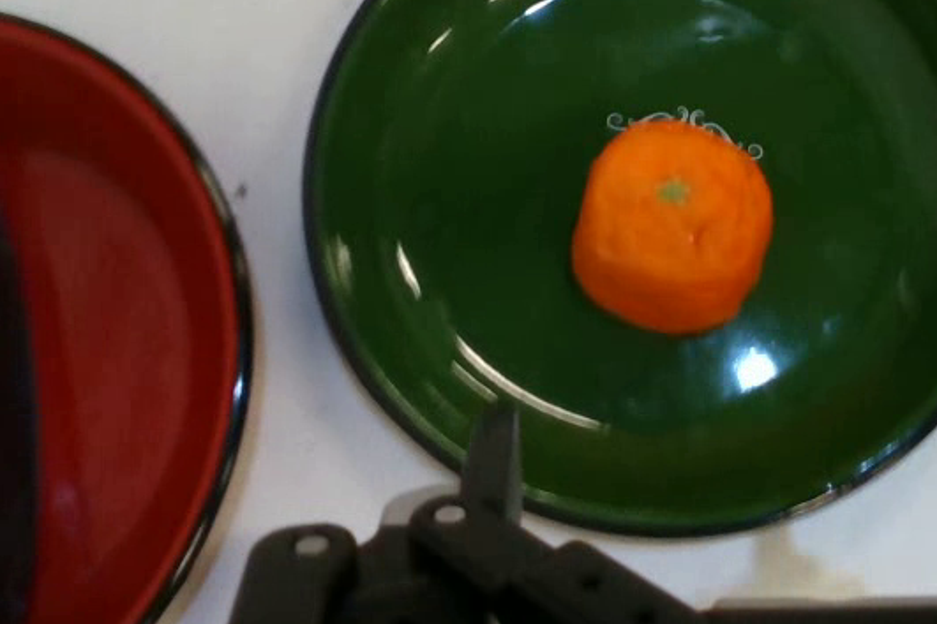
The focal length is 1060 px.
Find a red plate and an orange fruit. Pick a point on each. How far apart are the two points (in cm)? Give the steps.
Red plate: at (113, 353), depth ≈ 35.9 cm
Orange fruit: at (673, 224), depth ≈ 31.1 cm
Difference across the image ≈ 18.7 cm
Depth difference = 35.9 − 31.1 = 4.8 cm
Distance = √(difference across the image² + depth difference²) = √(18.7² + 4.8²) = 19.3 cm
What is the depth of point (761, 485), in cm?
31.8
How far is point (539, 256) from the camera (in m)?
0.36
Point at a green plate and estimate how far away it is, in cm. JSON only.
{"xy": [450, 122], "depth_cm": 37.4}
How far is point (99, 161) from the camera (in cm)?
36.8
